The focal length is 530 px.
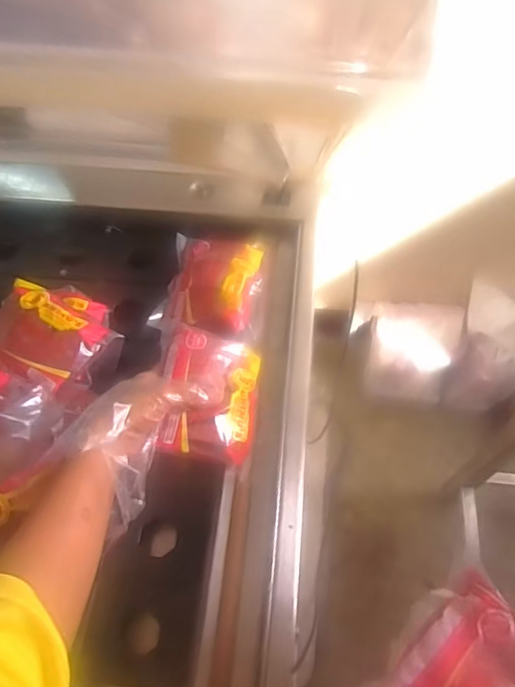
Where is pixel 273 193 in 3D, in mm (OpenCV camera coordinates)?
(21, -198, 699)

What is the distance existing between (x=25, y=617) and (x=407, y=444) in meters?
1.20

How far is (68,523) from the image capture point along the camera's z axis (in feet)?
1.35

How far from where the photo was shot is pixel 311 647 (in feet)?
3.64

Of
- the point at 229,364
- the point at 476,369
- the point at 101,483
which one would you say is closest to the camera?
the point at 101,483

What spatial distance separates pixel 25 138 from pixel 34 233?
0.12 meters

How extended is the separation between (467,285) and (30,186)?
1.01 metres

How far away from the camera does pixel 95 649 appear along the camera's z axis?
481 mm

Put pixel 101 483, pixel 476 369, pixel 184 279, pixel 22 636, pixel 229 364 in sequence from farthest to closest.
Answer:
pixel 476 369 → pixel 184 279 → pixel 229 364 → pixel 101 483 → pixel 22 636

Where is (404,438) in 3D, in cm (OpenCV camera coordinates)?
(39.4, 25.5, 141.1)

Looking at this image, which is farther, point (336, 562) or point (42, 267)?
point (336, 562)

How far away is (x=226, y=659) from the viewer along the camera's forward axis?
0.46m

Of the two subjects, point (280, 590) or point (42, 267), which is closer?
point (280, 590)

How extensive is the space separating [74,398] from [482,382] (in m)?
1.07

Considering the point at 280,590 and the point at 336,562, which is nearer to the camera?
the point at 280,590

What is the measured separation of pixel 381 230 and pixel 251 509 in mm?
895

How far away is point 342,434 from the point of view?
4.692ft

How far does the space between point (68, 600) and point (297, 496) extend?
0.705ft

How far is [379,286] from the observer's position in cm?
133.5

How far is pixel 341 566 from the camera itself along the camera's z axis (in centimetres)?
137.6

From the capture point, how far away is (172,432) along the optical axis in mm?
504

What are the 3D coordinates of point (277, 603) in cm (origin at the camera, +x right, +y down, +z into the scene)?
(1.7, 22.2, 45.1)

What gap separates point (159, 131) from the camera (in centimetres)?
69.2
